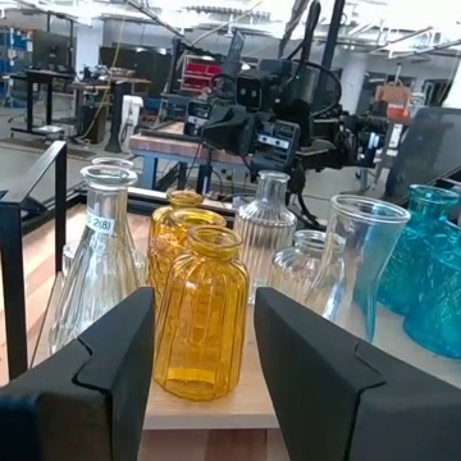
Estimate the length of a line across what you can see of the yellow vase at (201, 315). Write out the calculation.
Actual span ≈ 12.0 cm
Edge pixels: (195, 400), (209, 225)
Span in pixels = √((209 - 195)² + (400 - 225)²) = 176 px
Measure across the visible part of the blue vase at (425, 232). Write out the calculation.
Actual span ≈ 13.5 cm
Edge pixels: (400, 312), (440, 188)
Span in pixels = √((440 - 400)² + (312 - 188)²) = 130 px
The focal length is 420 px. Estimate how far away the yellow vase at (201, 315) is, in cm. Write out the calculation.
Distance = focal length · actual span / span in pixels = 420 · 12.0 / 176 = 28.6 cm
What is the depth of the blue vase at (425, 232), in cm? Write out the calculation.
Distance = focal length · actual span / span in pixels = 420 · 13.5 / 130 = 43.6 cm
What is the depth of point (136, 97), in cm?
480.2
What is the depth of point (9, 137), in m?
5.345
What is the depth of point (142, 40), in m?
4.704
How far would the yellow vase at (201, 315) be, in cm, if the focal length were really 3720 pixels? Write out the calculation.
Distance = focal length · actual span / span in pixels = 3720 · 12.0 / 176 = 253.6 cm
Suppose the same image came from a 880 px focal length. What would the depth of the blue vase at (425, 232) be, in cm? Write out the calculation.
Distance = focal length · actual span / span in pixels = 880 · 13.5 / 130 = 91.4 cm
